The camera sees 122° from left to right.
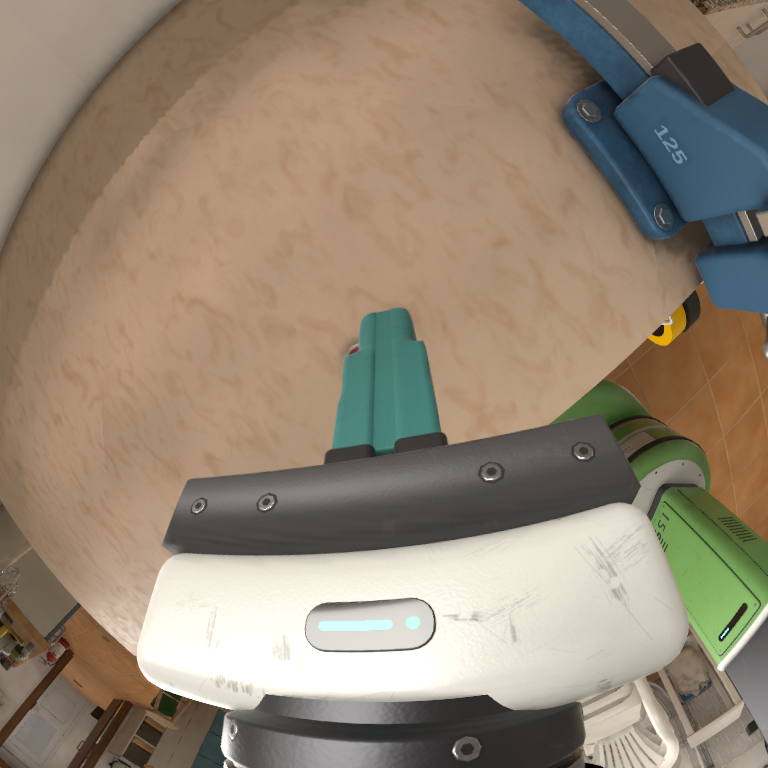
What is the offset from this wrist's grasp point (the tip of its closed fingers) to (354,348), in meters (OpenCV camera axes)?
(-0.027, -0.009, 0.135)

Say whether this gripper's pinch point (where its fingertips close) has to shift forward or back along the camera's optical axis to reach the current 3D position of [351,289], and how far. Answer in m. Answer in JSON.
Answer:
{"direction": "forward", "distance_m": 0.134}

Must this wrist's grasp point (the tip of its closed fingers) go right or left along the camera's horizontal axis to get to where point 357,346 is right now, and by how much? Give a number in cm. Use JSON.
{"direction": "left", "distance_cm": 2.4}

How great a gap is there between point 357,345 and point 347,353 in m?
0.011

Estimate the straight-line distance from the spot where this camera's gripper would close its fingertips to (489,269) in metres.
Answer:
0.163

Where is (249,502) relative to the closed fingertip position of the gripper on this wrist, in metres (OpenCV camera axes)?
(-0.030, 0.043, -0.085)

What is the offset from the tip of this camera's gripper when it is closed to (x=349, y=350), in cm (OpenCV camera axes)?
(-3.1, -0.8, 13.6)

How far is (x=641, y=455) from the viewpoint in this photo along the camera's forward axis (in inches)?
26.54

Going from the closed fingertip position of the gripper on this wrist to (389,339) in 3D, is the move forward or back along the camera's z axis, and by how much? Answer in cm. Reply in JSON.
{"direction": "back", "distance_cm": 2.8}

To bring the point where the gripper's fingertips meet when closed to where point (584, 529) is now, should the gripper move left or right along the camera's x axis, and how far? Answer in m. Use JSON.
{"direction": "right", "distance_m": 0.027}

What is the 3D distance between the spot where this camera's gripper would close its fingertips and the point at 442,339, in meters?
0.145

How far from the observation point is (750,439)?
1.079 meters

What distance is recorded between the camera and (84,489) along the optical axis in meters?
0.381

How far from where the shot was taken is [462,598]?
0.142ft

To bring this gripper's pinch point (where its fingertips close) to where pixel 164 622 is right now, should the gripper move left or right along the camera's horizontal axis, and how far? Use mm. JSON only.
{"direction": "left", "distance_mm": 42}

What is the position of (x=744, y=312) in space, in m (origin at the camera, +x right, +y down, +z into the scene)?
(1.544, -0.306, 0.961)

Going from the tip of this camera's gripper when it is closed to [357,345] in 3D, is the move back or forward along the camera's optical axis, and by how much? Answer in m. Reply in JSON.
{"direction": "forward", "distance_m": 0.135}

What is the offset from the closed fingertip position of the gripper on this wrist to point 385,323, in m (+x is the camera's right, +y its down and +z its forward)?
(-0.003, -0.003, -0.018)
